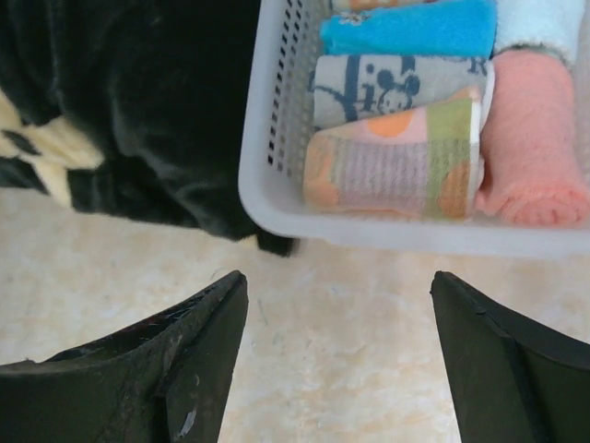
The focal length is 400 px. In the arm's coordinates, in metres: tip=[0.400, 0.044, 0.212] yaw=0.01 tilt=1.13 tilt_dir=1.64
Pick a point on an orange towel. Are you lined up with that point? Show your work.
Orange towel: pixel (536, 191)
Spot straight below the gripper: (373, 307)
Error right in the picture ≈ 0.111 m
Error up in the picture ≈ 0.067 m
Picture right, in the arm's axes = (cos(yaw), sin(yaw)) = (cos(0.01), sin(0.01)) = (1.000, 0.010)
Picture up, in the arm's axes = (-sin(yaw), cos(yaw)) = (-0.010, 1.000)
Move = error right × picture right + error up × picture up = 0.111 × (1.000, 0.010) + 0.067 × (-0.010, 1.000) = (0.110, 0.068) m
Target = tip + move = (0.400, 0.044) + (0.110, 0.068) = (0.510, 0.112) m
Length of the move = √(0.110² + 0.068²) = 0.129 m
Lined up (within 0.02 m)? 0.129 ≥ 0.02, so no
